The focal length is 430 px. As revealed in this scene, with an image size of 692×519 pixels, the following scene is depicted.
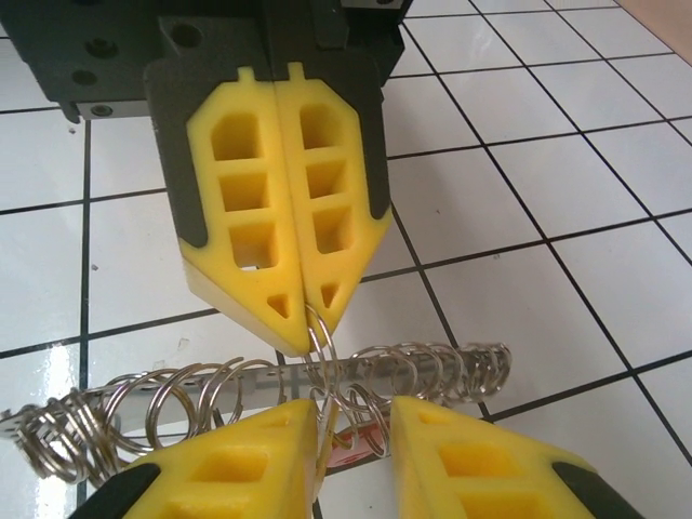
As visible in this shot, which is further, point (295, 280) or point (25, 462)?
point (25, 462)

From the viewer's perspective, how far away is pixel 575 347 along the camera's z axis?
26.0 centimetres

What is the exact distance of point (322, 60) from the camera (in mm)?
100

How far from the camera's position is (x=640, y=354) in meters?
0.26

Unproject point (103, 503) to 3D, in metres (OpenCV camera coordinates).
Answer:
(-0.032, 0.032, 0.056)

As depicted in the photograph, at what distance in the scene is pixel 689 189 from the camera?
1.156 feet

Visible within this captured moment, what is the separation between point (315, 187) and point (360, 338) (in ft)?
0.51

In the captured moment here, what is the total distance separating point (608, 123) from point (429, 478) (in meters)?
0.43

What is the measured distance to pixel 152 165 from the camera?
11.86 inches

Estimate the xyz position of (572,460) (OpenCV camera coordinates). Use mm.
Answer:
(34, 30, 64)

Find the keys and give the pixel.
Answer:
(329, 439)

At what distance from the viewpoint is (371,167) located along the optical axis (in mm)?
106

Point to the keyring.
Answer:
[328, 373]

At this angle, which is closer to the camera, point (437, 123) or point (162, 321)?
point (162, 321)

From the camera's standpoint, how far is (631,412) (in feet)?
0.79

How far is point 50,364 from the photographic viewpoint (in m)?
0.22

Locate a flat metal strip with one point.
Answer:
(250, 377)

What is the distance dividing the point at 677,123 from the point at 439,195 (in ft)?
0.89

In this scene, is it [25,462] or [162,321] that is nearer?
[25,462]

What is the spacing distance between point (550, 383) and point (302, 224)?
20.9 cm
